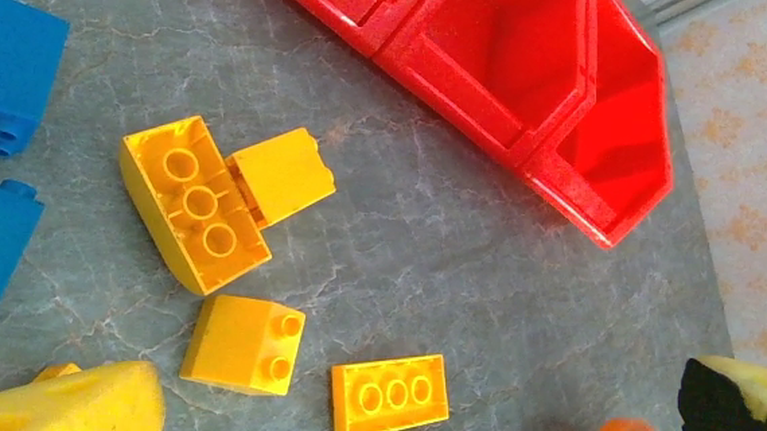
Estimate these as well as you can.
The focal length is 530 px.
To push the blue brick at 27,37 toward the gripper, which side of it should your hand go on, right or left, as seen from the camera?
left
If a loop walks image rows from top to bottom, which of the small yellow block at 245,342 or the blue brick at 27,37 does it hit last?
the small yellow block
Which way should I push the small yellow block at 245,342 to get it farther from the blue brick at 27,37: right or left, from the camera's view?
right
To drag the small yellow block at 245,342 away from the centre of the photo, which way should it be pulled, left or right?
left
